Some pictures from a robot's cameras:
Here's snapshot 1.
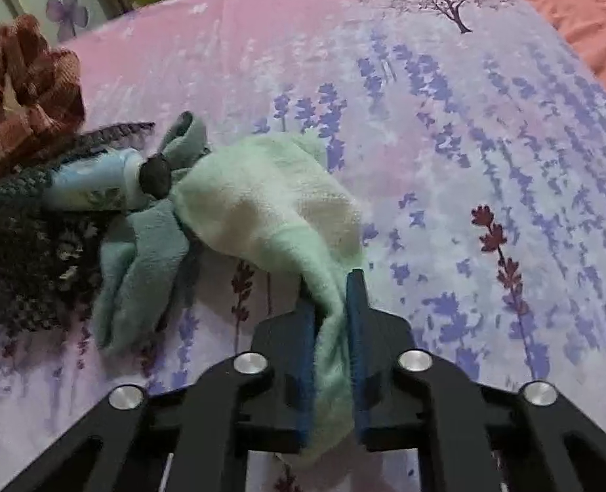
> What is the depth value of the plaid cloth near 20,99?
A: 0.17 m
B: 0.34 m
A
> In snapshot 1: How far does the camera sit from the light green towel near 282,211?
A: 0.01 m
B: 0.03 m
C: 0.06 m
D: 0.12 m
D
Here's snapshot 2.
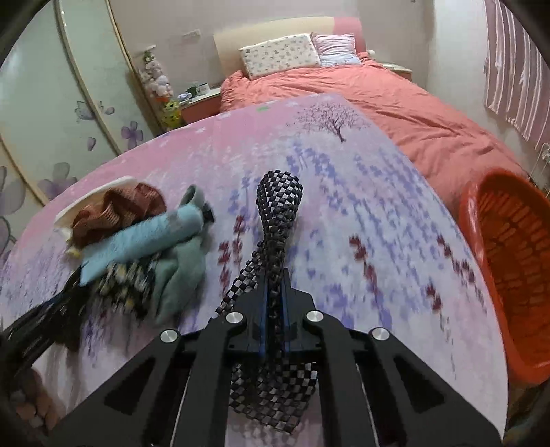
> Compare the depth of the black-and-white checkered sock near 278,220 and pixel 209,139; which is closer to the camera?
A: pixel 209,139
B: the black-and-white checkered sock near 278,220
B
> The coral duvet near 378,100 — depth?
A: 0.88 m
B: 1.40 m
A
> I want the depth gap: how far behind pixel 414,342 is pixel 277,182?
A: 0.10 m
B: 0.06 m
B
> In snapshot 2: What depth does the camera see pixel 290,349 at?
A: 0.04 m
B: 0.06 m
B
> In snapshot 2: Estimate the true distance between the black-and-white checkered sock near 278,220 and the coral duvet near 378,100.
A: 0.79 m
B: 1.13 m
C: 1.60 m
B
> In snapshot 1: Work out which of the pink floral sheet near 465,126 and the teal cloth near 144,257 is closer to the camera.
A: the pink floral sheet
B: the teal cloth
B
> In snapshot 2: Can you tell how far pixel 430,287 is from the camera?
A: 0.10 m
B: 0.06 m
A
